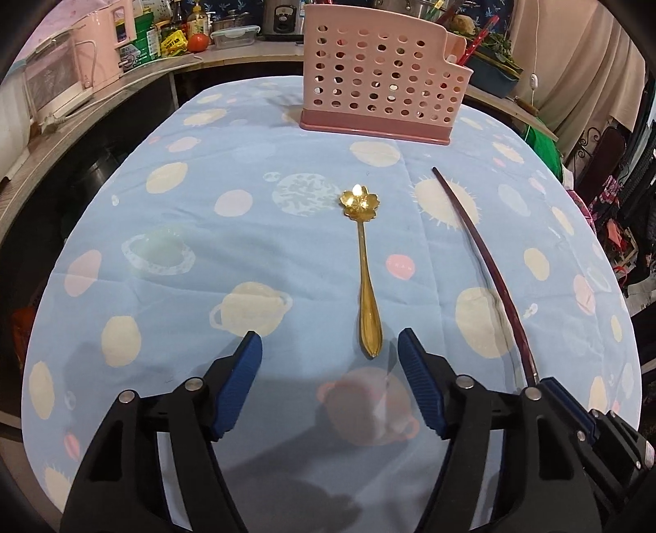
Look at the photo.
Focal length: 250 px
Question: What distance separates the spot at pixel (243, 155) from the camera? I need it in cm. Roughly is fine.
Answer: 21 cm.

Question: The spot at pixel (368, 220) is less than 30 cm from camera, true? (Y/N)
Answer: Y

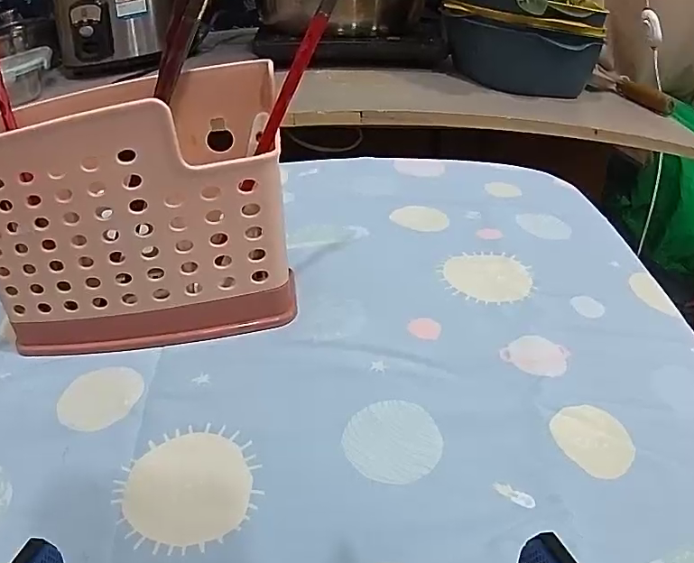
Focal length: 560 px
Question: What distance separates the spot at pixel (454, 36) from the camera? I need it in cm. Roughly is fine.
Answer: 72 cm.

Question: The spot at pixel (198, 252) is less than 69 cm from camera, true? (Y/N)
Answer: Y

